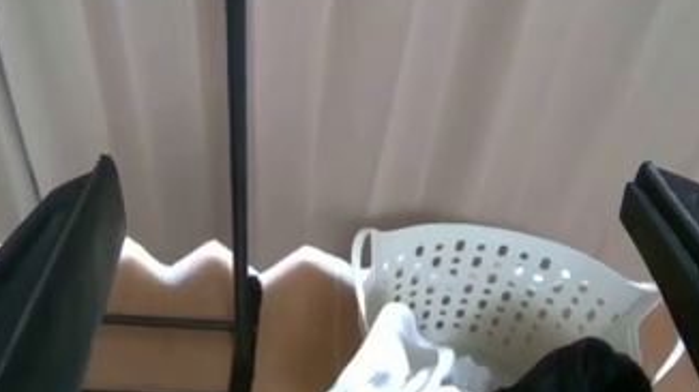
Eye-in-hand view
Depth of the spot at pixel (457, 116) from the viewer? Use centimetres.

119.0 centimetres

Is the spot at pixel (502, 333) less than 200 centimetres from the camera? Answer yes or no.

yes

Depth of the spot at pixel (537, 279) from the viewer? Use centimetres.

117.8 centimetres

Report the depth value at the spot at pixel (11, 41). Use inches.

40.7 inches

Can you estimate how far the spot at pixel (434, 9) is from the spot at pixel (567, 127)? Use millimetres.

332 millimetres

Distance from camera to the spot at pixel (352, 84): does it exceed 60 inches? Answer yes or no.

no

